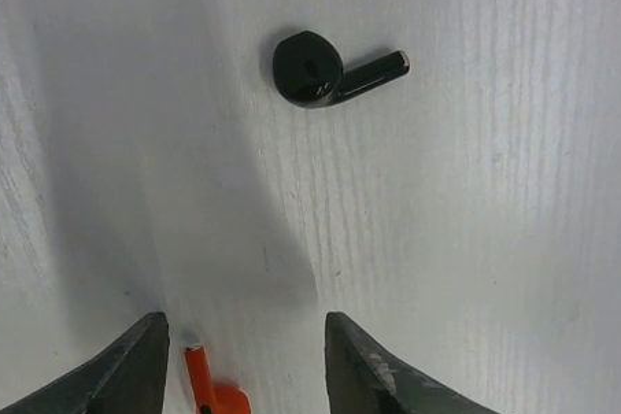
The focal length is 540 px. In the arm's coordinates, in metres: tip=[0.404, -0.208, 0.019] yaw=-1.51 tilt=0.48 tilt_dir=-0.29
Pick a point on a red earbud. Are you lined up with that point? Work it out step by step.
Red earbud: at (218, 399)
Going straight down, the gripper lands at: (241, 315)
Error right in the picture ≈ -0.008 m
Error up in the picture ≈ -0.028 m
Picture right, in the arm's axes = (cos(yaw), sin(yaw)) = (cos(-1.51), sin(-1.51)) = (0.061, -0.998)
Picture up, in the arm's axes = (-sin(yaw), cos(yaw)) = (0.998, 0.061)
Move = error right × picture right + error up × picture up = -0.008 × (0.061, -0.998) + (-0.028) × (0.998, 0.061) = (-0.028, 0.006) m
Target = tip + move = (0.404, -0.208) + (-0.028, 0.006) = (0.376, -0.202) m
Length of the move = √((-0.028)² + 0.006²) = 0.029 m
Lined up (within 0.02 m)? 0.029 ≥ 0.02, so no
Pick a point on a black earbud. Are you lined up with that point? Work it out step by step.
Black earbud: at (326, 67)
Going straight down, the gripper lands at: (241, 315)
Error right in the picture ≈ 0.019 m
Error up in the picture ≈ 0.067 m
Picture right, in the arm's axes = (cos(yaw), sin(yaw)) = (cos(-1.51), sin(-1.51)) = (0.061, -0.998)
Picture up, in the arm's axes = (-sin(yaw), cos(yaw)) = (0.998, 0.061)
Move = error right × picture right + error up × picture up = 0.019 × (0.061, -0.998) + 0.067 × (0.998, 0.061) = (0.068, -0.015) m
Target = tip + move = (0.404, -0.208) + (0.068, -0.015) = (0.472, -0.223) m
Length of the move = √(0.068² + (-0.015)²) = 0.070 m
Lined up (within 0.02 m)? 0.070 ≥ 0.02, so no
